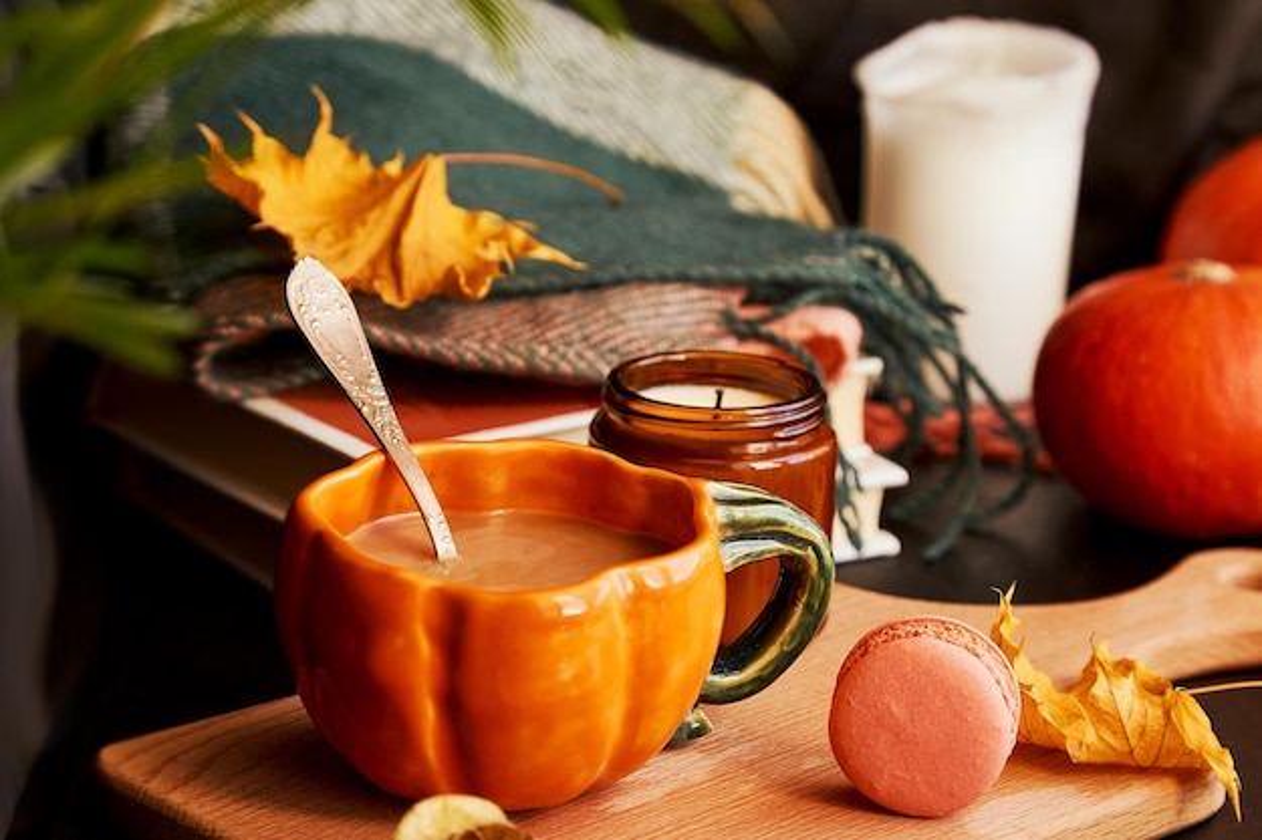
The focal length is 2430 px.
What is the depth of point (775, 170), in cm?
109.2
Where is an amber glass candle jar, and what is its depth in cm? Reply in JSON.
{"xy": [726, 438], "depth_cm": 70.7}
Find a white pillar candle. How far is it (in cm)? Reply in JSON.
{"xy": [980, 172], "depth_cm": 104.7}
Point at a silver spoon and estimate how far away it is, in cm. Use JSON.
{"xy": [361, 381], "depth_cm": 64.5}
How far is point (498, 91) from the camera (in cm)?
104.3
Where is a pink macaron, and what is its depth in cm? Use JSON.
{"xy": [924, 716], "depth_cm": 63.4}
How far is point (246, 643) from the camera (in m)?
0.818
